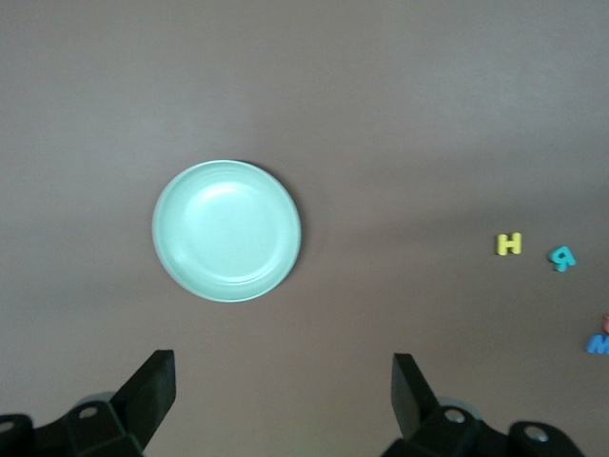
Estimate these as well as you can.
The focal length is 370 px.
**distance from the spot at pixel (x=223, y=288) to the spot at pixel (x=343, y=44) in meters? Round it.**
0.37 metres.

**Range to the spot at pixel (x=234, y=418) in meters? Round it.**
0.60 metres.

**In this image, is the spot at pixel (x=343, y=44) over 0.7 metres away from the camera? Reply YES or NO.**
NO.

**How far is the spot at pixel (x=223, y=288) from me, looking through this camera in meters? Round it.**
0.54 metres.

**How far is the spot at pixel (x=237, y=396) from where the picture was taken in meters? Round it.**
0.59 metres.

